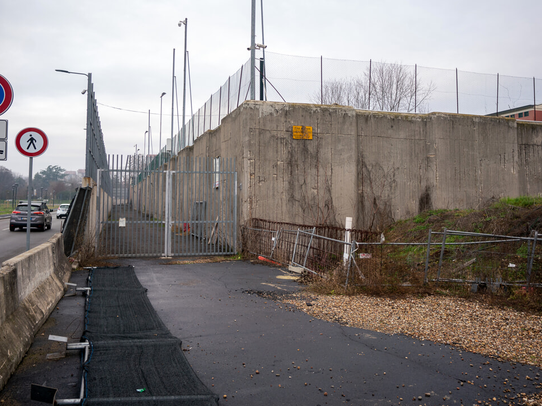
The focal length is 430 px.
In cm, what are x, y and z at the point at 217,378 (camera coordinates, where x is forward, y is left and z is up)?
(447, 56, -183)

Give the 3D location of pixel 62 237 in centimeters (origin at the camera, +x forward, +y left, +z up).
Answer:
(1042, 506, -84)

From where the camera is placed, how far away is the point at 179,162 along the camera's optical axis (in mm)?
24388

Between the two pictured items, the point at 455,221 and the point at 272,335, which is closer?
the point at 272,335

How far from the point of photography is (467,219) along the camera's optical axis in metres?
13.9

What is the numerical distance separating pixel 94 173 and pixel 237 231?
764 cm

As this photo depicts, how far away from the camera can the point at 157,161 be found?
27.6 meters

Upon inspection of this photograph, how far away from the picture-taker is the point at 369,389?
4229mm

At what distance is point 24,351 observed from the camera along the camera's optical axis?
4.80m

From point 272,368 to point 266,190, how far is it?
433 inches

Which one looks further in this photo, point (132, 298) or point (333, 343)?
point (132, 298)

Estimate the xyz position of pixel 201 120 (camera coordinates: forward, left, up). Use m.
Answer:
(25.60, 4.14, 4.96)

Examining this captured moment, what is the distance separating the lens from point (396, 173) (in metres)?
17.7

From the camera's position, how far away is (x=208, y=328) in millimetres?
6302

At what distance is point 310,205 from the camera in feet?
52.9

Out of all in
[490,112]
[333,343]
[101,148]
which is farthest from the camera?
[101,148]

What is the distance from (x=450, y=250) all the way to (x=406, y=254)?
1.39 m

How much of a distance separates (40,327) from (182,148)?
26.3 metres

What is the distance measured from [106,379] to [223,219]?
41.9 ft

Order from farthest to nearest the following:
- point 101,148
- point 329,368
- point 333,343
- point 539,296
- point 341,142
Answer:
point 101,148
point 341,142
point 539,296
point 333,343
point 329,368

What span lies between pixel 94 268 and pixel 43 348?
6.44 meters

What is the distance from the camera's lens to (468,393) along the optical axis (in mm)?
4142
